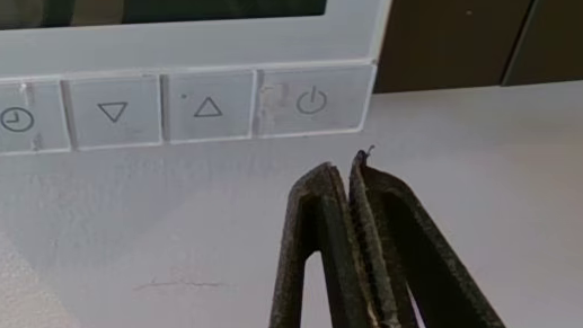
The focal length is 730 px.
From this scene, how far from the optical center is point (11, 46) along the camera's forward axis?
0.362 ft

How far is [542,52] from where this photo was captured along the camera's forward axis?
142 millimetres

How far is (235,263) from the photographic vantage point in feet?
0.583

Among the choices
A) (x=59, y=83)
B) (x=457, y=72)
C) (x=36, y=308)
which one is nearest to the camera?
(x=59, y=83)

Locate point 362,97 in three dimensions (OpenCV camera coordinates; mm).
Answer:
(12, -11, 130)

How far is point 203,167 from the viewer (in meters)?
0.156

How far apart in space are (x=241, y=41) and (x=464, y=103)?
0.062m

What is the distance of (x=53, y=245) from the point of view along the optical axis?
161 millimetres

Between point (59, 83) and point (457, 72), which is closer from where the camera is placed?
point (59, 83)

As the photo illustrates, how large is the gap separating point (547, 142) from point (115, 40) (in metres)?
0.107

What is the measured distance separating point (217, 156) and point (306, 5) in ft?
0.159

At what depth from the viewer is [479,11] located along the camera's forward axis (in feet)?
0.433

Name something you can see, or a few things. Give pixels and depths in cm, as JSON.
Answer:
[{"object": "power button", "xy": [311, 103], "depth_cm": 12.9}]

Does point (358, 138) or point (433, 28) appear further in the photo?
point (358, 138)

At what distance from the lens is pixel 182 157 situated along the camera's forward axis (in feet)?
0.503

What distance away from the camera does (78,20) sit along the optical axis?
4.34 inches

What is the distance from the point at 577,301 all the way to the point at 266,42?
0.496 ft

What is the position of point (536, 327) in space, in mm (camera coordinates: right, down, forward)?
(76, 51, 227)
